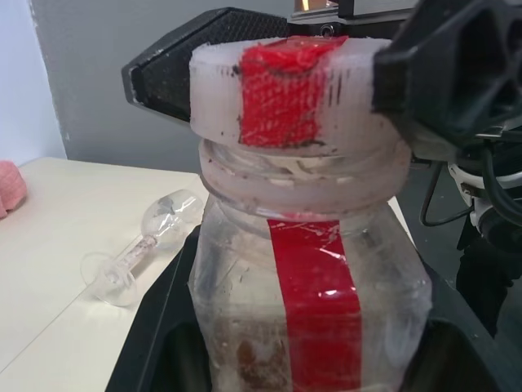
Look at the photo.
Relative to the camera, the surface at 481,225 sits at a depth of 10.0 inches.
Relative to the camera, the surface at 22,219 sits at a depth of 19.0 inches.
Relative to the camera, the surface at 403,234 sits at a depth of 2.6 inches.
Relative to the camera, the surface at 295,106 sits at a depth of 2.3 inches.
